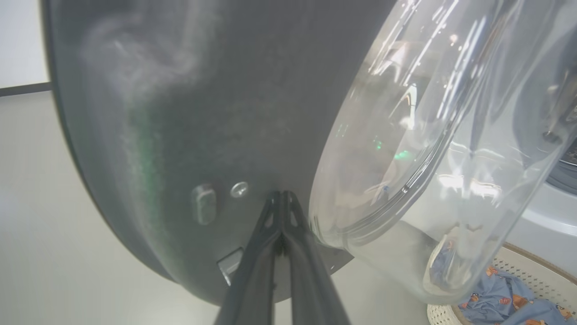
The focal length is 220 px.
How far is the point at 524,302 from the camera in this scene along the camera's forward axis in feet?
1.281

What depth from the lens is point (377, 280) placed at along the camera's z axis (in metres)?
0.519

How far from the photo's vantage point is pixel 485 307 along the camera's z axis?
1.354ft

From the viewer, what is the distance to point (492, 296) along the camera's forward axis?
41.9 centimetres

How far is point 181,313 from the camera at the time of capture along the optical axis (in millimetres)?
432

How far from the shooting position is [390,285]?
0.508 meters

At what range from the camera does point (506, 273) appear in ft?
1.422

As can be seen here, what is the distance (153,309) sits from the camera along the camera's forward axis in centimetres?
43.0

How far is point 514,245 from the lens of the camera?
0.432 m
